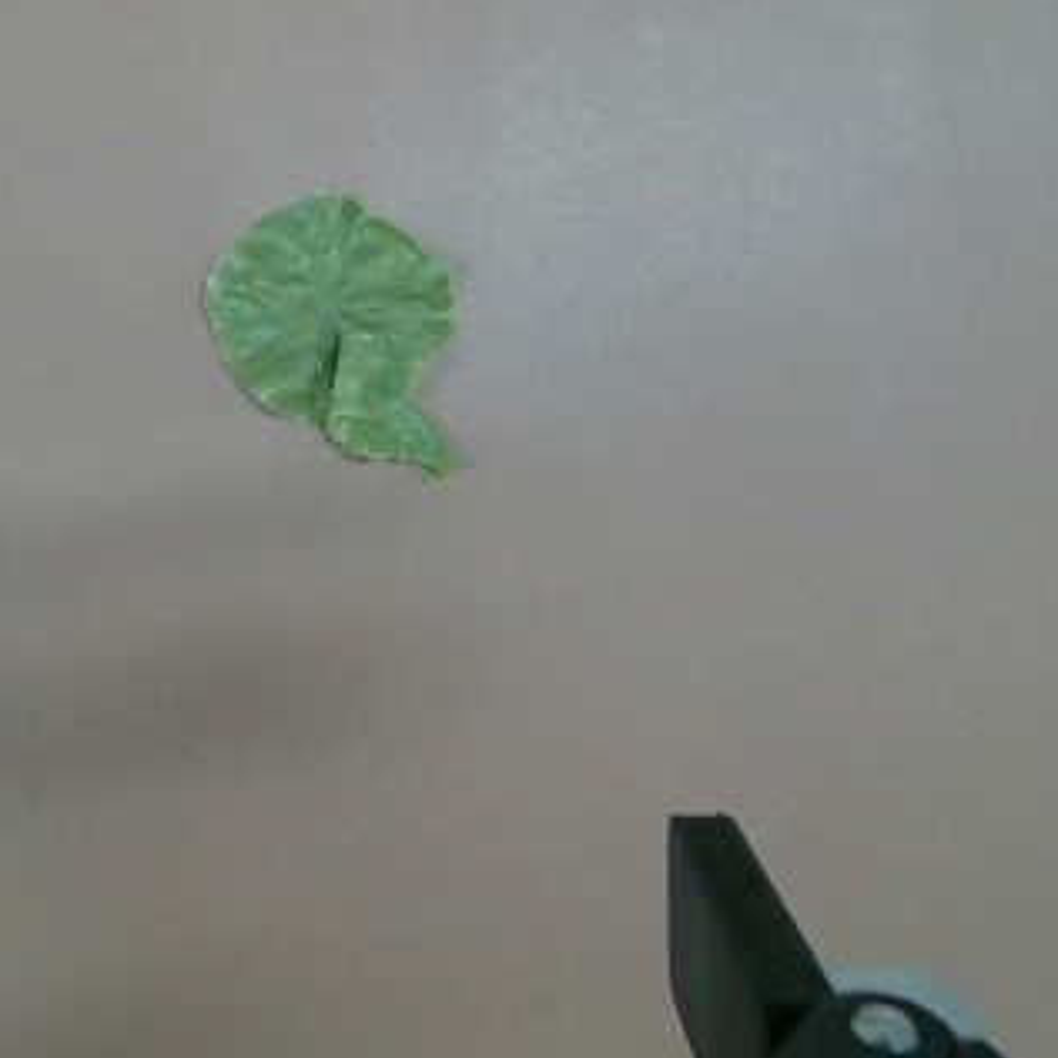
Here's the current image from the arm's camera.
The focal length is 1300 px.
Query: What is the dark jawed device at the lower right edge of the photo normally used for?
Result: Gripping and picking up objects
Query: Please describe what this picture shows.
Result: A crinkled, roughly round green leaf-like item with a folded, tapering end lies on a plain greyish-brown surface, with part of a dark gripper visible at the lower right.
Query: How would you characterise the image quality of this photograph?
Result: The image is somewhat soft and grainy.
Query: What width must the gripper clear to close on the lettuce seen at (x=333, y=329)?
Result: approx. 11.3 centimetres
